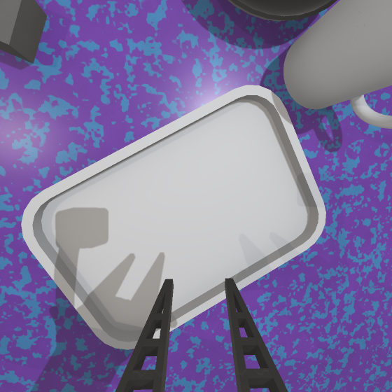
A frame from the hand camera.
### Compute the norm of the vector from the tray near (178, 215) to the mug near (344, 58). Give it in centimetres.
about 16.6 centimetres

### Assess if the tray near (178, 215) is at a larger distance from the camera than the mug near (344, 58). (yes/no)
yes

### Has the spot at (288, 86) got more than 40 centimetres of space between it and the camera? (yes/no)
no

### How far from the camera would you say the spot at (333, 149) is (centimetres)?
about 21.8 centimetres

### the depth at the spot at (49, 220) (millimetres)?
about 184 millimetres

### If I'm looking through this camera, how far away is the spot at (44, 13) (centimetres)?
about 16.1 centimetres

